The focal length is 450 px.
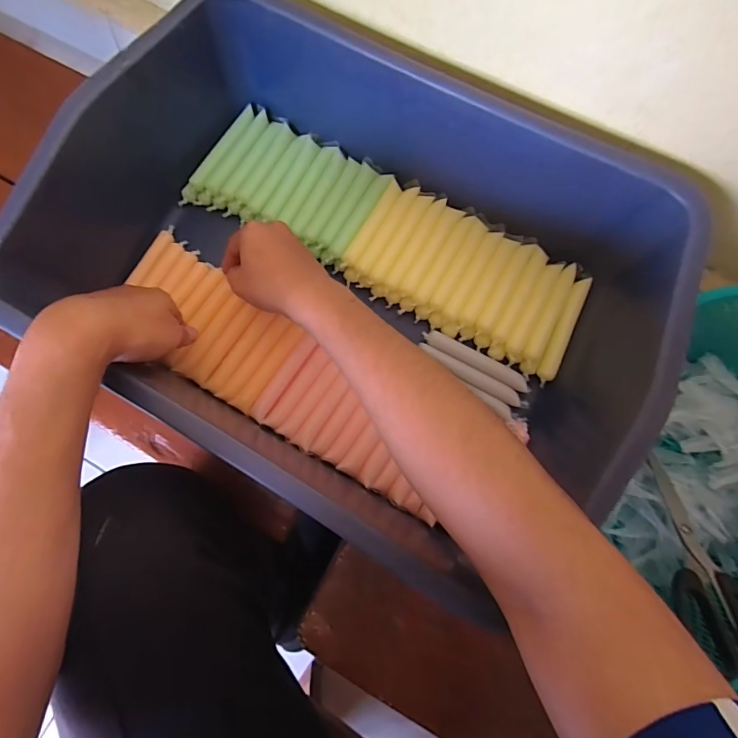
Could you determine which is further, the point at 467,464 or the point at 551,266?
the point at 551,266

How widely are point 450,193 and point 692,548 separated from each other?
382 millimetres

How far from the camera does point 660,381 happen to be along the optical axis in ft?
1.070

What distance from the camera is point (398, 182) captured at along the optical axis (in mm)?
484

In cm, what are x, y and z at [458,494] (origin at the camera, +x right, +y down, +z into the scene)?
(4.9, 7.0, 25.7)

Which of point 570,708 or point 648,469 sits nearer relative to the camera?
point 570,708

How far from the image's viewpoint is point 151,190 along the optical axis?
0.450 meters

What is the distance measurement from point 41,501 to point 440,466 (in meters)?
0.225

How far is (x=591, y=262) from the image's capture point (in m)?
0.456

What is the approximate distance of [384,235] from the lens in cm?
47.1

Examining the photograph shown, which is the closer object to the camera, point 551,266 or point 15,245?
point 15,245

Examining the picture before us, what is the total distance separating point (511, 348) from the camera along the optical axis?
0.450 m

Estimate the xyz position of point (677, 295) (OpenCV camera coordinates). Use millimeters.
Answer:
(225, -54, 344)

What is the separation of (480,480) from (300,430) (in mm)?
207

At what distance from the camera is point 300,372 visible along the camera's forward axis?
1.435ft

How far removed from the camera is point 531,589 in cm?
23.3

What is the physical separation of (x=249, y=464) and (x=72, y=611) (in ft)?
0.433

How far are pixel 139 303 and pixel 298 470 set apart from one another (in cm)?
20.0

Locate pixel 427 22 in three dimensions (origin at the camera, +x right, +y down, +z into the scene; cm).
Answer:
(4.7, -28.6, 36.7)

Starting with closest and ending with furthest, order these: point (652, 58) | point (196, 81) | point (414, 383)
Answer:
point (414, 383)
point (652, 58)
point (196, 81)

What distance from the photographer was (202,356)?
0.431 metres

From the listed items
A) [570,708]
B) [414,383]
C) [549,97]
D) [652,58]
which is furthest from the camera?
[549,97]

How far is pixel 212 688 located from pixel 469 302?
393mm
